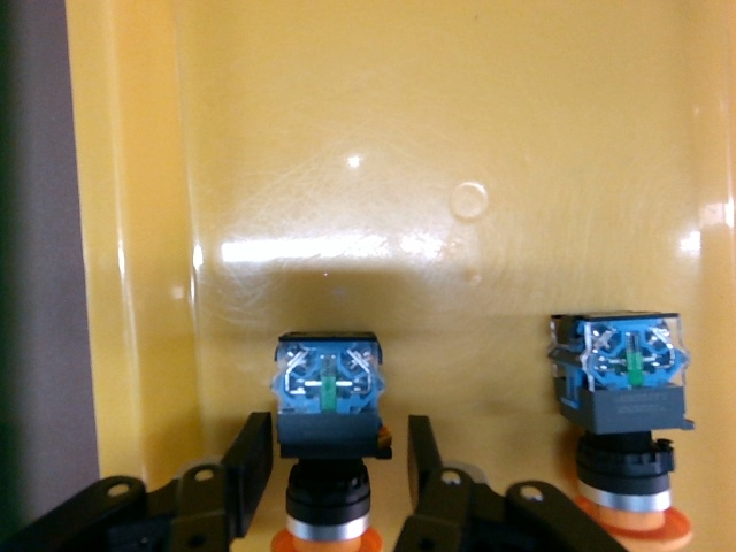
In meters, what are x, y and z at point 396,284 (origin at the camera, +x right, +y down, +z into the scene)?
(0.010, 0.003, 0.173)

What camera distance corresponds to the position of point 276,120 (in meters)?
0.170

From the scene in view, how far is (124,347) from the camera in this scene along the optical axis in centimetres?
14.2

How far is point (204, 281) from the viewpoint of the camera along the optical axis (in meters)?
0.169

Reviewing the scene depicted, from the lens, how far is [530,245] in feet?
0.575

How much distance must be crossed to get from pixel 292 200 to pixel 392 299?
2.13 inches

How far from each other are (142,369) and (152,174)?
0.219 ft

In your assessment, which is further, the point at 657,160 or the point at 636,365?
the point at 657,160

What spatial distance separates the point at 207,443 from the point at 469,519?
0.110 metres

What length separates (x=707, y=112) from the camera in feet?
0.587

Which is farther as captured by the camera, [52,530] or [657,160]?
[657,160]

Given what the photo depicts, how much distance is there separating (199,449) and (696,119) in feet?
0.773

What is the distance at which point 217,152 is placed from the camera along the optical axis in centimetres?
16.9

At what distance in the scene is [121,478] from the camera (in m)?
0.113

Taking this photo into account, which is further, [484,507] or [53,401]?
[53,401]

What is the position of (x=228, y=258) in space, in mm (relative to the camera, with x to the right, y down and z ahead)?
(-54, -8, 170)

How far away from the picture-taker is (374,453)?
143 millimetres

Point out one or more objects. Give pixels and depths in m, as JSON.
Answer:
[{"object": "yellow-capped button", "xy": [330, 427], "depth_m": 0.143}]
